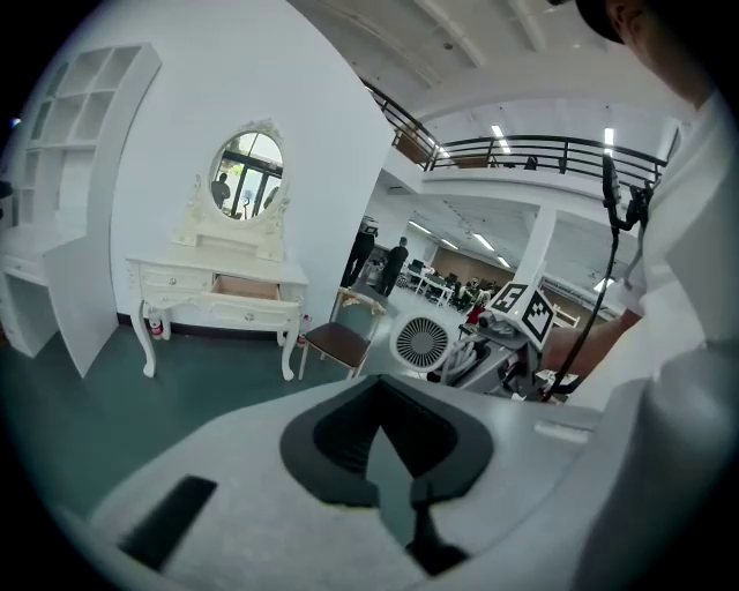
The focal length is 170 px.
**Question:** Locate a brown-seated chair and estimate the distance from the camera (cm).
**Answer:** (x=334, y=342), 113 centimetres

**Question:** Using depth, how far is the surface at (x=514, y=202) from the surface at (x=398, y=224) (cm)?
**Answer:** The real-world distance between the surface at (x=514, y=202) and the surface at (x=398, y=224) is approximately 280 centimetres.

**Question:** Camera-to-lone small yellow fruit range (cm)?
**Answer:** I don't see any lone small yellow fruit in this image.

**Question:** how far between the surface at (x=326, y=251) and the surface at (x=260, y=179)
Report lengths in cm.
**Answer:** The segment joining the surface at (x=326, y=251) and the surface at (x=260, y=179) has a length of 72 centimetres.

